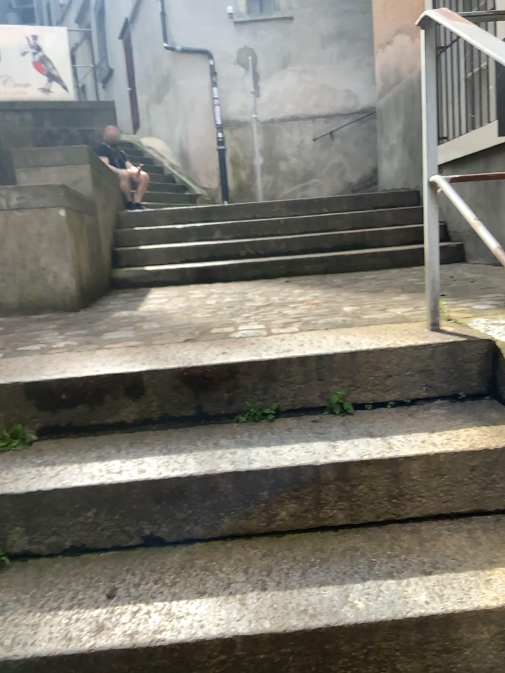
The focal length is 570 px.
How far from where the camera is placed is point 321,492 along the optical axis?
4.32 feet

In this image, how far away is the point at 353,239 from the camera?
4594mm

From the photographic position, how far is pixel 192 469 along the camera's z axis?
4.22 ft

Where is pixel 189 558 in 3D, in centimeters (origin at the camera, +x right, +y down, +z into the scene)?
(-14, 48, 124)

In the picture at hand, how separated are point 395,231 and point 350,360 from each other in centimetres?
328

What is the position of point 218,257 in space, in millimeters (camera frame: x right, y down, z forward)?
(-270, -628, 4519)

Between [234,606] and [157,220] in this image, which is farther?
[157,220]

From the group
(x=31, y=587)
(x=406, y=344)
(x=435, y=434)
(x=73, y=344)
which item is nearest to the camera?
(x=31, y=587)

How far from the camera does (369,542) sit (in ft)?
4.12

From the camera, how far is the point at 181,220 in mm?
4855

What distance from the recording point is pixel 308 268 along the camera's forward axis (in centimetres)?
431

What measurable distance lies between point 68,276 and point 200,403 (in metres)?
1.67

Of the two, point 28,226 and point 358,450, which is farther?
point 28,226

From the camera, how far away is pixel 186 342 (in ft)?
6.00

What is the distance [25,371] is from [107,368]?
0.81 feet

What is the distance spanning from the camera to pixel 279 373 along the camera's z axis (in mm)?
1578

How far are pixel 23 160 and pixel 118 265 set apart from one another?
3.31ft

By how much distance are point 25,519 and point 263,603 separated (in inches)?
22.8

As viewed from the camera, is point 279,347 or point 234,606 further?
point 279,347

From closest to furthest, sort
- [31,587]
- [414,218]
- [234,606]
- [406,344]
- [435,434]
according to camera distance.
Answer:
1. [234,606]
2. [31,587]
3. [435,434]
4. [406,344]
5. [414,218]

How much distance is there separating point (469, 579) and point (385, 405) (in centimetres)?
57

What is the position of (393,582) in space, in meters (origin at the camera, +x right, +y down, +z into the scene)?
(0.27, 0.48, 1.11)

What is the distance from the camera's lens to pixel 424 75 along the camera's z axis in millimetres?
1674
